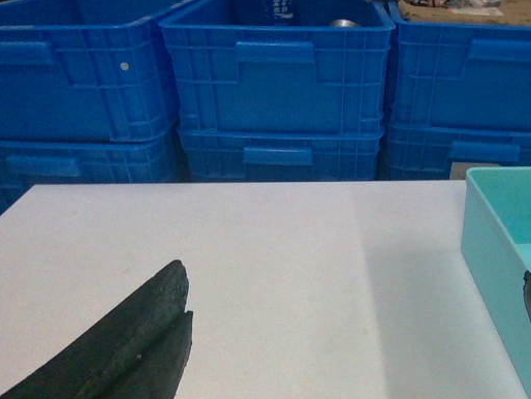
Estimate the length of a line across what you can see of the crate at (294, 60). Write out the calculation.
True size ≈ 29.1 cm
Opposite edges: (173, 60), (385, 60)
Size in the image = 385 - 173 = 212 px
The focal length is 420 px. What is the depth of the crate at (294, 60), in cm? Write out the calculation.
Distance from the camera = focal length * true size / size in the image = 420 * 29.1 / 212 = 57.7 cm
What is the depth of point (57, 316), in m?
0.395
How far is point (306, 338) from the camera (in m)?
0.373
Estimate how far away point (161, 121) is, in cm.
59.9
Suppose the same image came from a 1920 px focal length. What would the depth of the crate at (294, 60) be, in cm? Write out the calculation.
Distance from the camera = focal length * true size / size in the image = 1920 * 29.1 / 212 = 263.5 cm
